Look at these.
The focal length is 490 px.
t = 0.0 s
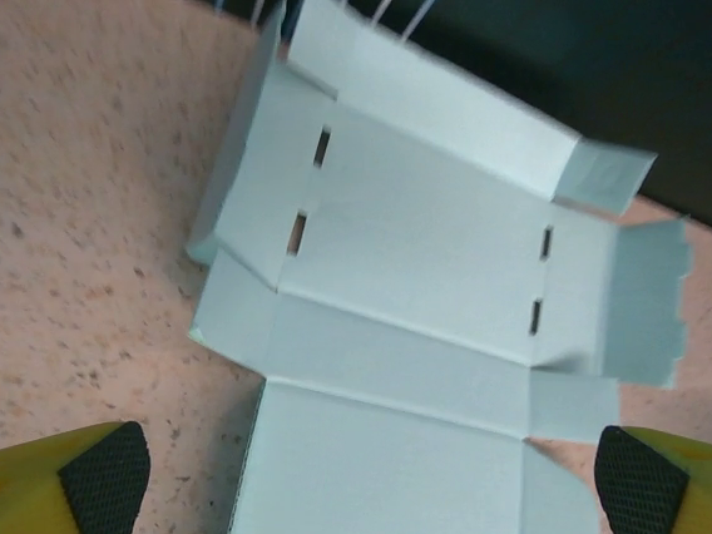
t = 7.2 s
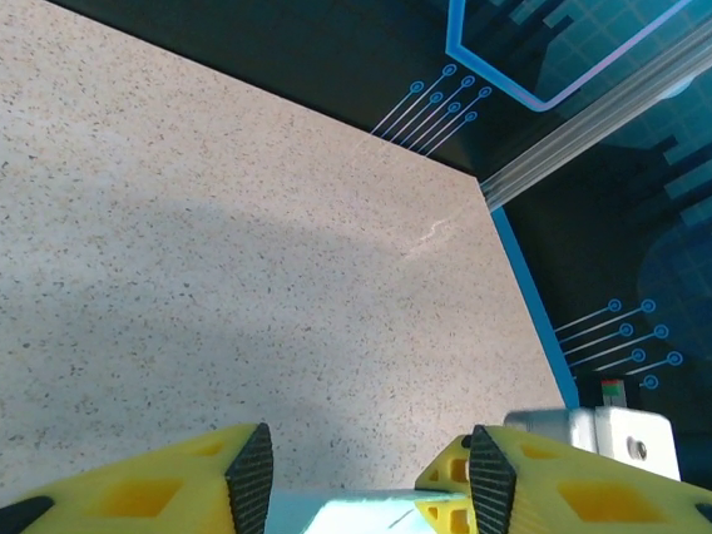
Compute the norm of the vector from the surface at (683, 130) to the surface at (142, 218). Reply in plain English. Roughly 26.2 inches in a straight line.
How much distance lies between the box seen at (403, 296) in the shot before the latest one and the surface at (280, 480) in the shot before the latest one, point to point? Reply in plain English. That's roughly 4.1 inches.
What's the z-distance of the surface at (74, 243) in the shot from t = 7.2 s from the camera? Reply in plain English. Estimated at 12.9 inches.
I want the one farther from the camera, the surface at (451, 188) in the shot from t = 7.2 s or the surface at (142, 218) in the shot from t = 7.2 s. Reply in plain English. The farther one is the surface at (451, 188) in the shot from t = 7.2 s.
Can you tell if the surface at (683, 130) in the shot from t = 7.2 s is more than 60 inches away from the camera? No.
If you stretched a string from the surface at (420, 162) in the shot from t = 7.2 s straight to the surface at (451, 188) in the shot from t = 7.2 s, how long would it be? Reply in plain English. approx 2.6 inches
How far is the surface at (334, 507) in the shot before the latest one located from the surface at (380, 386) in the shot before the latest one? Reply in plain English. Around 2.2 inches, point to point.
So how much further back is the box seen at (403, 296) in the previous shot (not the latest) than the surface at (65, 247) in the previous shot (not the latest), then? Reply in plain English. I'd say 2.3 inches.
